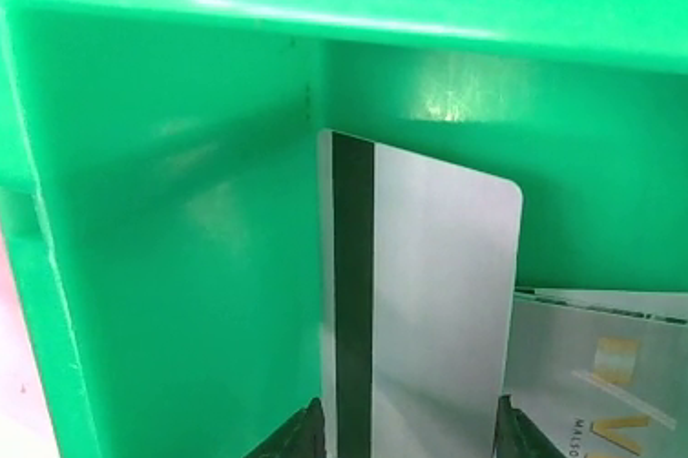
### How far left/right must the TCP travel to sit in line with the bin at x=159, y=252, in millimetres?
left 37

